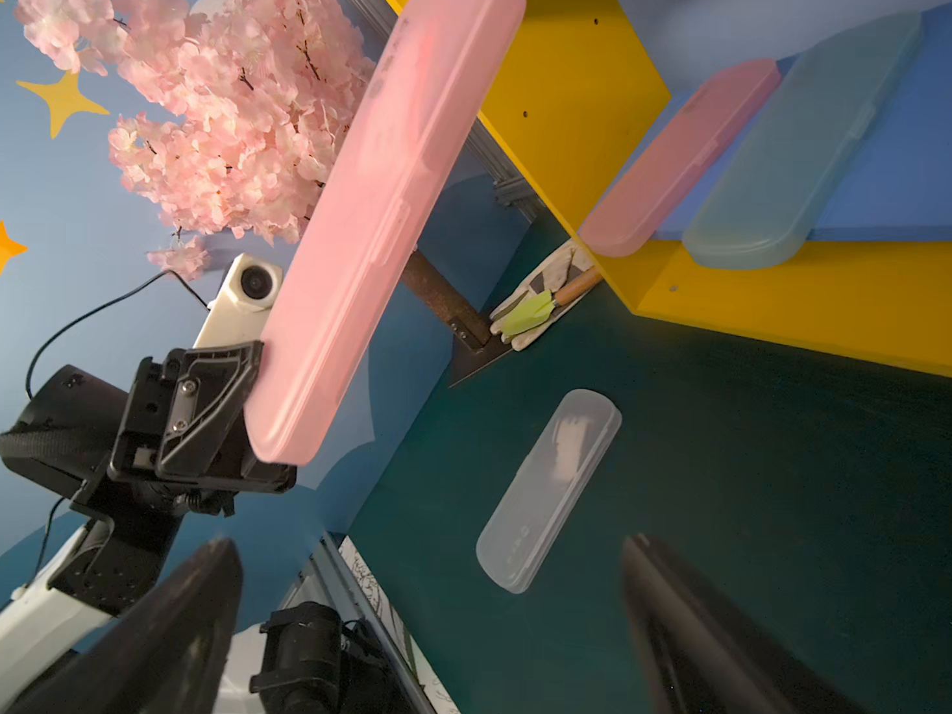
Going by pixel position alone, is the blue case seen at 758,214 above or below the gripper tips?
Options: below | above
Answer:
above
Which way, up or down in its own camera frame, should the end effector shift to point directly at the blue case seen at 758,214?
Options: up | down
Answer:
up
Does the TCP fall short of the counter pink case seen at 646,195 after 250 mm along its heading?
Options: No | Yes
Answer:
Yes
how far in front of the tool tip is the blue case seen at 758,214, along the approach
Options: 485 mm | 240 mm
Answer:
240 mm
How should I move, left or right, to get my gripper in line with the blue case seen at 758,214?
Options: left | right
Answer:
right
